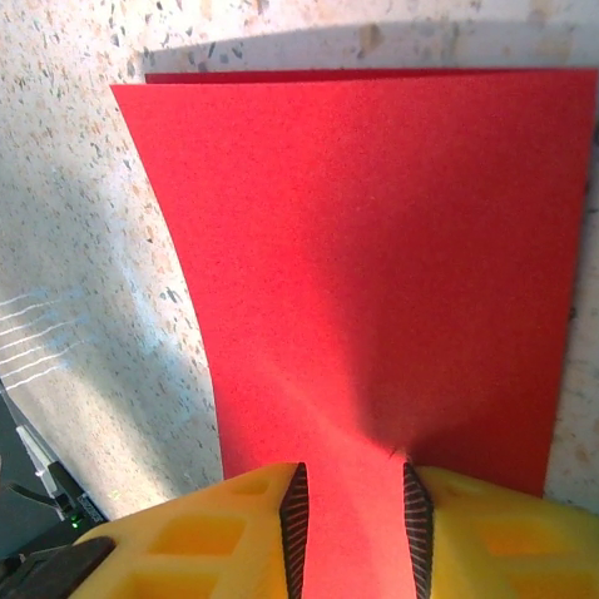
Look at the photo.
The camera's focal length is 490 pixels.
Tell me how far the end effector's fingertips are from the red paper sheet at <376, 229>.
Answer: roughly 0.049 m
